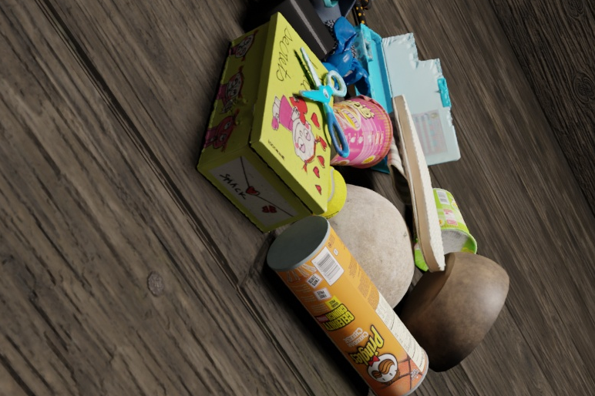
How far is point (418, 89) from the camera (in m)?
1.077
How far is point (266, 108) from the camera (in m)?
0.729
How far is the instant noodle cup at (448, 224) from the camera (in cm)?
109.9
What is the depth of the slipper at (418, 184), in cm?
95.9
